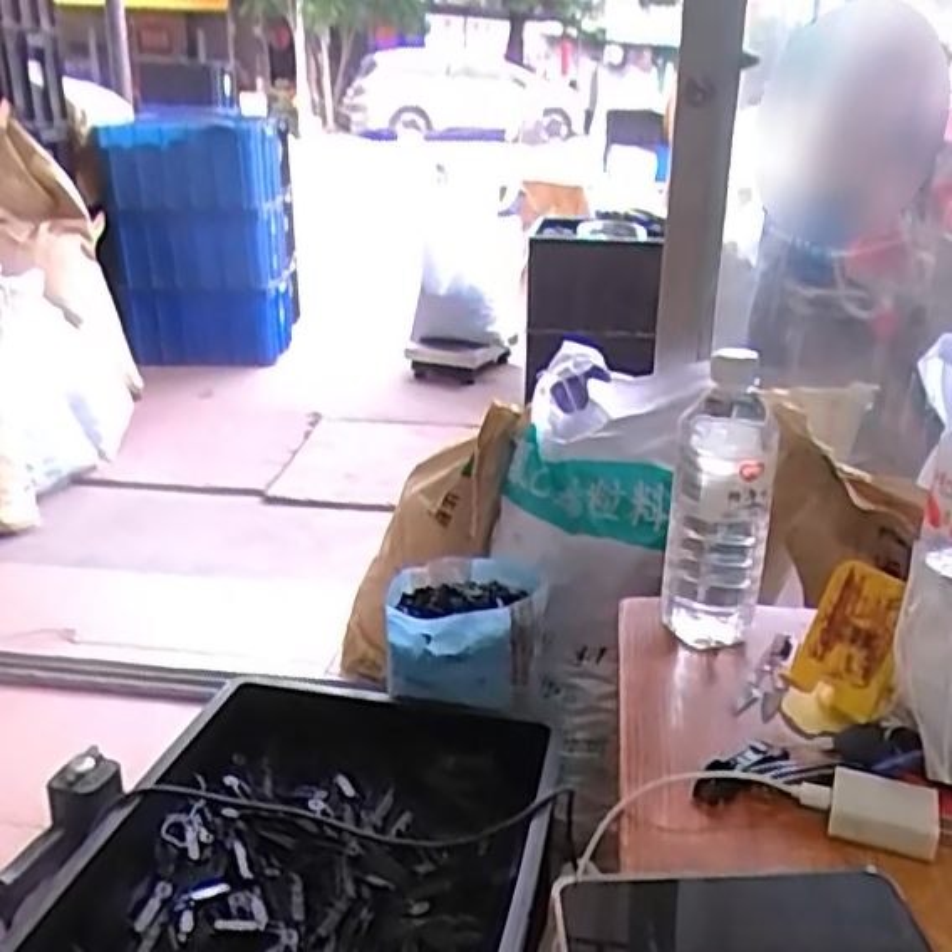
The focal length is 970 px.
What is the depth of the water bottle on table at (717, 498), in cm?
69.5
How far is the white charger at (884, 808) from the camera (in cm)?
52.8
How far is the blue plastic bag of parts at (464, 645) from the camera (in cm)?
121.8
